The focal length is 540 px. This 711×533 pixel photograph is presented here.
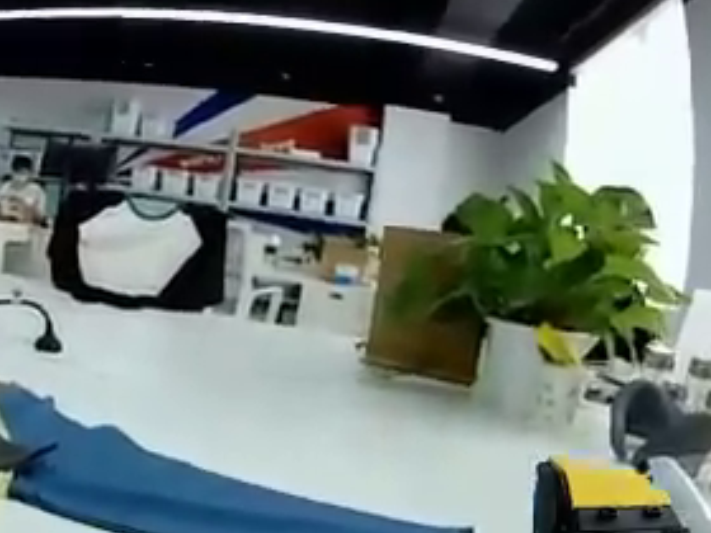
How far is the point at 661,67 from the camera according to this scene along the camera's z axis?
112.10 inches

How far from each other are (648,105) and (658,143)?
0.985ft

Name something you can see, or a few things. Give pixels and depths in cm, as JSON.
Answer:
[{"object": "blue sleeve", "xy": [219, 511], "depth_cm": 33.2}]

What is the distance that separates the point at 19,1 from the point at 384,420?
5.015 m

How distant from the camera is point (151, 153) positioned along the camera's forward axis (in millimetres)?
5179

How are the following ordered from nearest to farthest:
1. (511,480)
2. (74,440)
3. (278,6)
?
(74,440) < (511,480) < (278,6)

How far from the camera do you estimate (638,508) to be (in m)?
0.086

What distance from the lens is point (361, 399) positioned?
71.3 cm

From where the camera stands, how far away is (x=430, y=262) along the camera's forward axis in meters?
0.849

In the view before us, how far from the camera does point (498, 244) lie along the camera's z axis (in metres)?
0.738

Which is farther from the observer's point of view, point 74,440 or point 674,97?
point 674,97

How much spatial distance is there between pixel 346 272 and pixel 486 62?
273.0cm

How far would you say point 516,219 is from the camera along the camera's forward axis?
766mm

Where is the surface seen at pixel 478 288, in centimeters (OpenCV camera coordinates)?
(17.9, 3.2, 76.1)

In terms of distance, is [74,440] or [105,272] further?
[105,272]

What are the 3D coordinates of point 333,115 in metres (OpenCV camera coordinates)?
(-0.198, -1.576, 5.464)

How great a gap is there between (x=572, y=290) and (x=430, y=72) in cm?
484.7

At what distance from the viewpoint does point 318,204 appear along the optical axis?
17.377ft
